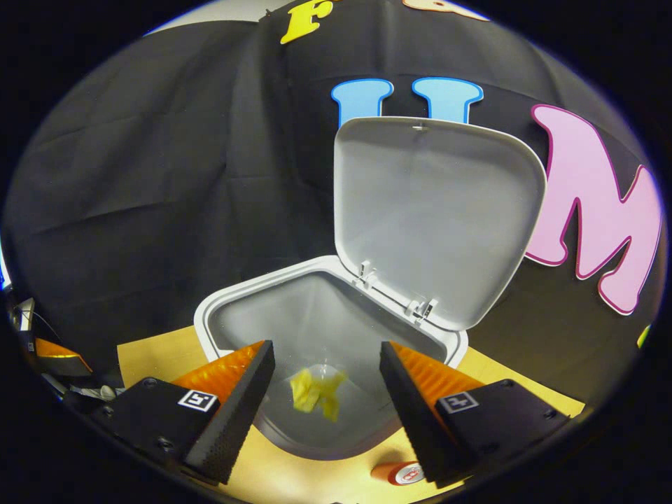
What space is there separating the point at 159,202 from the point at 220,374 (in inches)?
32.75

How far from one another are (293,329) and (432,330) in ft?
0.672

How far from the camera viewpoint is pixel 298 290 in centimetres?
28.7

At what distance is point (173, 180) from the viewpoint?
1.836ft

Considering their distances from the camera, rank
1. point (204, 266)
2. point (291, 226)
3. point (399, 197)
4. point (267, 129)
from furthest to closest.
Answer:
point (204, 266), point (291, 226), point (267, 129), point (399, 197)

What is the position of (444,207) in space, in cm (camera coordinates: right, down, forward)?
(8.8, -4.1, 16.3)

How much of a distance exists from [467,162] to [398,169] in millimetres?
66

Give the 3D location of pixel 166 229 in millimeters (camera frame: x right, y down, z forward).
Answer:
(-645, -105, 671)

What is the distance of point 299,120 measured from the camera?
0.465 m

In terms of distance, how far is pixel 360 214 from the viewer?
0.808ft

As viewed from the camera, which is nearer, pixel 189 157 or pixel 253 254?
pixel 189 157

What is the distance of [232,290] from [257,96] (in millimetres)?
574

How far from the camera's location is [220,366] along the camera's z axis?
97 millimetres

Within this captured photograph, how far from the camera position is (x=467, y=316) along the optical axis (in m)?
0.175

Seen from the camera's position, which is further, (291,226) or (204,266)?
(204,266)

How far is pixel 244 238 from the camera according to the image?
68.3cm

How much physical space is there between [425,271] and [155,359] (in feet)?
1.908

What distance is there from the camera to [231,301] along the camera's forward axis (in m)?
0.210

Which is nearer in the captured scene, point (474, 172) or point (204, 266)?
point (474, 172)

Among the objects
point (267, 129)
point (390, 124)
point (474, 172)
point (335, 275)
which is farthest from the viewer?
point (267, 129)

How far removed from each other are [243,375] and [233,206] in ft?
2.123

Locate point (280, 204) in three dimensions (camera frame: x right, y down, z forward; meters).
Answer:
(-0.157, -0.156, 0.611)

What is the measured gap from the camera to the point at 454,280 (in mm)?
179
